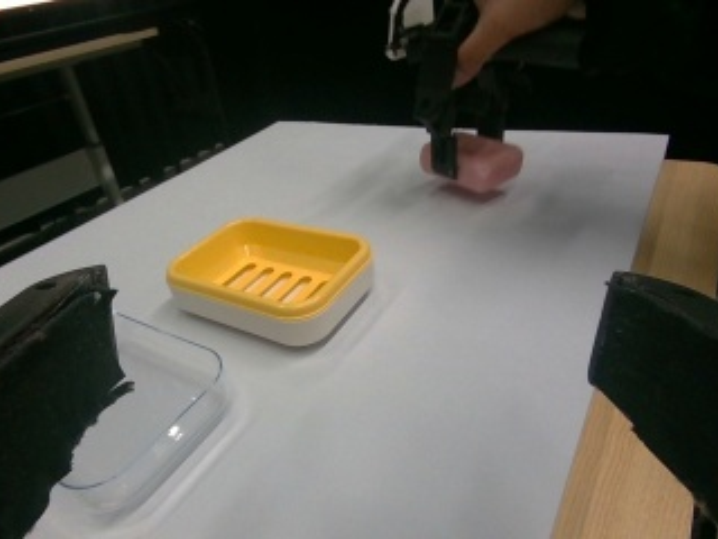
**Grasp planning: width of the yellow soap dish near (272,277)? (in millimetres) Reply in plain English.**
The physical width of the yellow soap dish near (272,277) comes out to 136 millimeters.

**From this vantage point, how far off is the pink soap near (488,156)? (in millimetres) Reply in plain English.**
The camera depth at the pink soap near (488,156) is 407 millimeters.

